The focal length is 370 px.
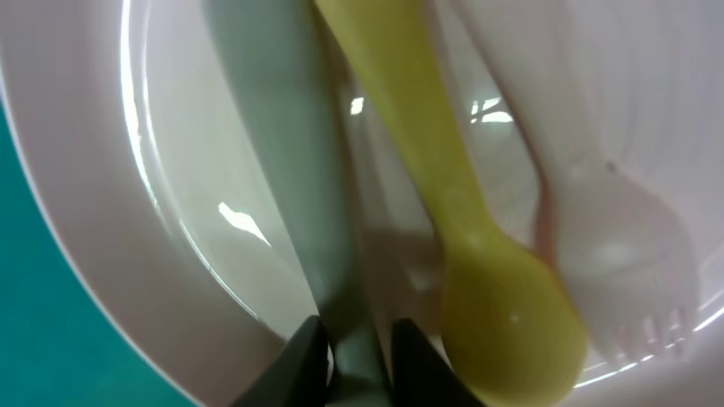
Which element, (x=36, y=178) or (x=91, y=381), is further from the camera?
(x=91, y=381)

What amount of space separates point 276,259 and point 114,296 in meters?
0.038

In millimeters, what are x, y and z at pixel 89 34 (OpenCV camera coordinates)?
(-59, -37, 80)

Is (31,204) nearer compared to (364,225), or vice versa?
(364,225)

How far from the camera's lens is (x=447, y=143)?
8.1 centimetres

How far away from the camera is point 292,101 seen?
0.082m

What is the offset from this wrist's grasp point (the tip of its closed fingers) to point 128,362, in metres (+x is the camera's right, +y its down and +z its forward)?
(-0.078, 0.020, 0.029)

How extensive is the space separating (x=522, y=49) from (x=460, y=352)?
0.235 ft

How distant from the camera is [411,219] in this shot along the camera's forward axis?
8.9 cm

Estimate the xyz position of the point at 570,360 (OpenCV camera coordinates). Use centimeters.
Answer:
(5.3, 3.9, 9.0)

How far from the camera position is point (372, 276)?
0.091 m

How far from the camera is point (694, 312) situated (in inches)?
3.43

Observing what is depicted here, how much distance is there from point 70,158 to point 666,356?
0.493 ft

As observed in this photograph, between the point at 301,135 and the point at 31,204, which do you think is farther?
the point at 31,204

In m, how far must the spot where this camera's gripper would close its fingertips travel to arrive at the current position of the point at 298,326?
0.017

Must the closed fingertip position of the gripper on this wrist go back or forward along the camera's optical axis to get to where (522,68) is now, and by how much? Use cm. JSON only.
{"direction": "back", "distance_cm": 1.8}

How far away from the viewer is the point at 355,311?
0.303ft

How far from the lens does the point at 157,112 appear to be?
8.7 centimetres

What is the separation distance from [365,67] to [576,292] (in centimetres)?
7.4

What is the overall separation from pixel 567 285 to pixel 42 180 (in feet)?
0.406

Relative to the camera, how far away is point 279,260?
0.094 metres

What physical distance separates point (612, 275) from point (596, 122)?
0.122 feet

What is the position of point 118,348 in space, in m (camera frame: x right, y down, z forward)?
(-0.081, 0.049, 0.122)

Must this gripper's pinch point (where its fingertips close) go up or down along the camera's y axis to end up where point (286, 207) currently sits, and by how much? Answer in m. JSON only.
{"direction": "up", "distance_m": 0.034}

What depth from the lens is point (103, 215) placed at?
0.284 feet
